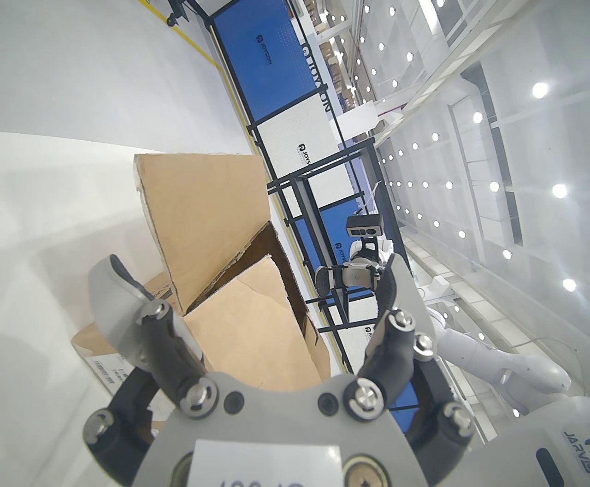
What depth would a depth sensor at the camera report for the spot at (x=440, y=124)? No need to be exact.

15 ft

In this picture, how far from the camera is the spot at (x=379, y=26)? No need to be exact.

14 ft

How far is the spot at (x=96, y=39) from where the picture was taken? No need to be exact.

4 ft

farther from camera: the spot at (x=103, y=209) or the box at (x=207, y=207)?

the spot at (x=103, y=209)

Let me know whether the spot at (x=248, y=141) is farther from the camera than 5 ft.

yes

